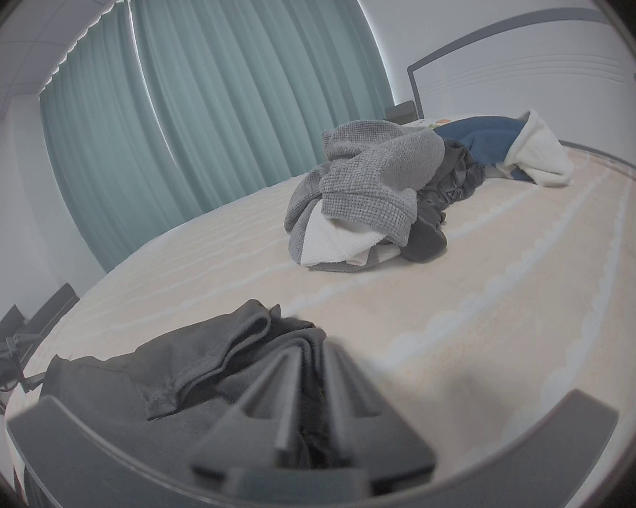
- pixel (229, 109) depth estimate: 1.009 m
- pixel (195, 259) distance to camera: 0.366 m
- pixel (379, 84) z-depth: 1.084 m
